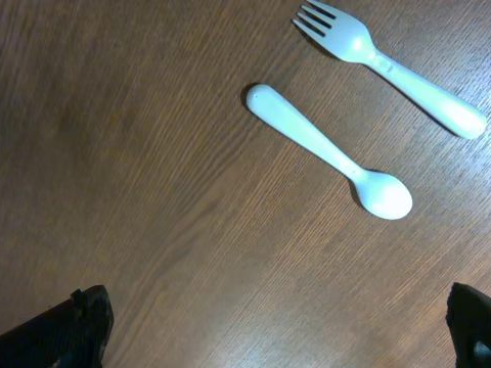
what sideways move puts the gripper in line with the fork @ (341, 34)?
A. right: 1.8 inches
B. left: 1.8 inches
A
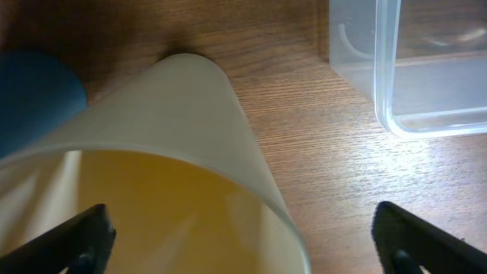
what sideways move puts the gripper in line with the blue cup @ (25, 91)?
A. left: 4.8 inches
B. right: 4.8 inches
A
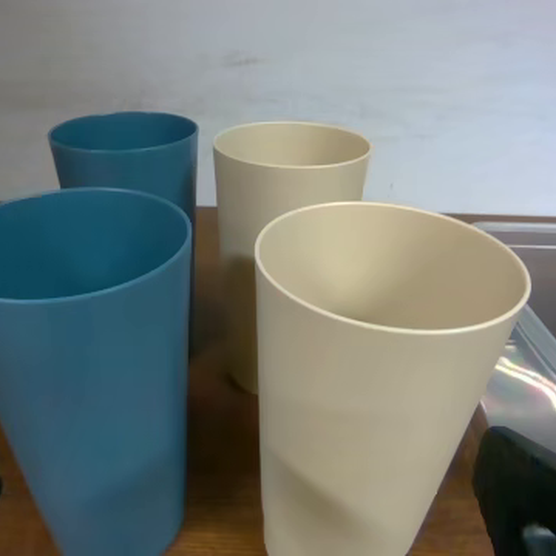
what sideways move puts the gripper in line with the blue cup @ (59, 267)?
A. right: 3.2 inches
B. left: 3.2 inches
B
